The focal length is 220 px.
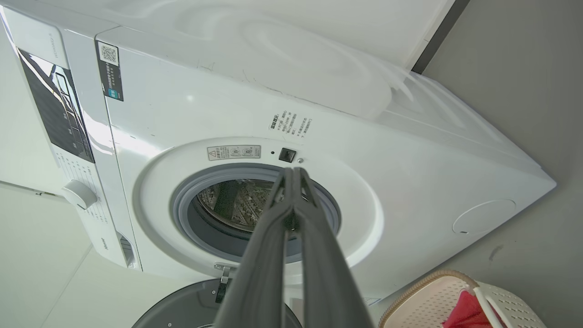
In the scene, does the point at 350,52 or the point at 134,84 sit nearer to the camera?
the point at 134,84

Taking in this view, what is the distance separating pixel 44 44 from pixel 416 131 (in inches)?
18.22

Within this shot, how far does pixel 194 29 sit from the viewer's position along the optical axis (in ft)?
1.088

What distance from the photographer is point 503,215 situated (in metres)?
0.405

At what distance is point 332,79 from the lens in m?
0.360

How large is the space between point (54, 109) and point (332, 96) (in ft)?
1.221

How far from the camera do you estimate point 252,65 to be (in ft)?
0.966

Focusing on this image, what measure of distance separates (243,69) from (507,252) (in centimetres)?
59.3

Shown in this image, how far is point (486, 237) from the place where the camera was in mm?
467

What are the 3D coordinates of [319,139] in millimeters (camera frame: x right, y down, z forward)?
(40, -30, 297)

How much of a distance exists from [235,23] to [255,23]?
0.269 ft

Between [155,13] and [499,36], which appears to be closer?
[155,13]

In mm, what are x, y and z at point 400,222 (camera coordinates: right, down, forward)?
(207, 115, 416)

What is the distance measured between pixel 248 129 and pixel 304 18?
0.609m

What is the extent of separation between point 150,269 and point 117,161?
1.199ft

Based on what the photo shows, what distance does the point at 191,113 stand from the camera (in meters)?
0.276

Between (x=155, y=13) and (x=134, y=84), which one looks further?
(x=155, y=13)

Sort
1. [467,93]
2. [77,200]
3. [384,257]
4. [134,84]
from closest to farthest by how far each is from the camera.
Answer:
[134,84] → [77,200] → [384,257] → [467,93]

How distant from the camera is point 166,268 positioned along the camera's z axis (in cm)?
56.0

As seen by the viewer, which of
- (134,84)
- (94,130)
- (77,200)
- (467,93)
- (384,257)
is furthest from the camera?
(467,93)

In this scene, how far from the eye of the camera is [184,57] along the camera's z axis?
0.812 ft

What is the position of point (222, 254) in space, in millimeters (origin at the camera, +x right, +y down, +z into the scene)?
(-164, 228, 546)

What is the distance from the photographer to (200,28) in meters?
0.344
